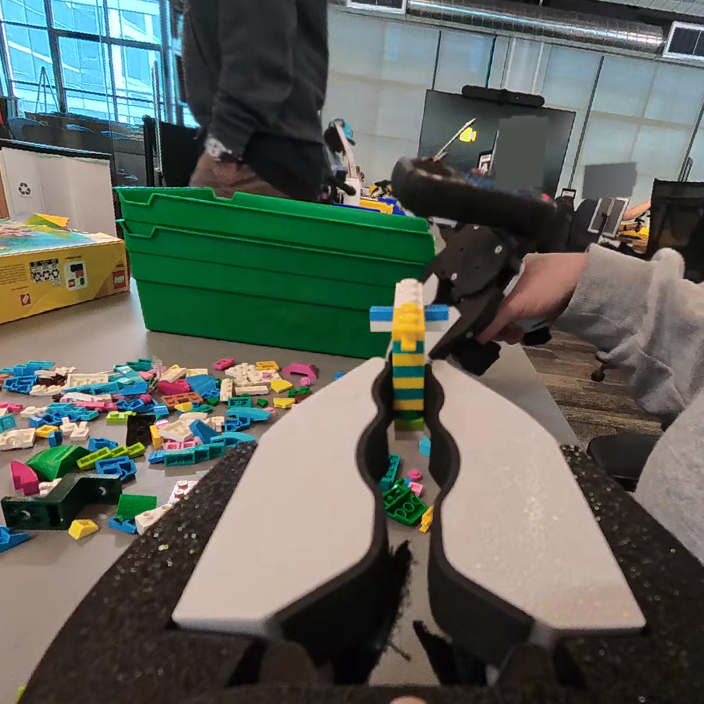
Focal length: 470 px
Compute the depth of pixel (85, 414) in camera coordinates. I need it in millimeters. Its depth is about 321 millimeters.
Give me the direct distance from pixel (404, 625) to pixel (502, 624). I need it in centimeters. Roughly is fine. The distance is about 14 centimeters.
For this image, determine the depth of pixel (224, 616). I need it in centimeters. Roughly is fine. Close to 6 centimeters.
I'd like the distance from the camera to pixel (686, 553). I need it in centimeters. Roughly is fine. Close to 7 centimeters.
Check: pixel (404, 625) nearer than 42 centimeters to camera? yes
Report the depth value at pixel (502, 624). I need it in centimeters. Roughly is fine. Maybe 6 centimeters.
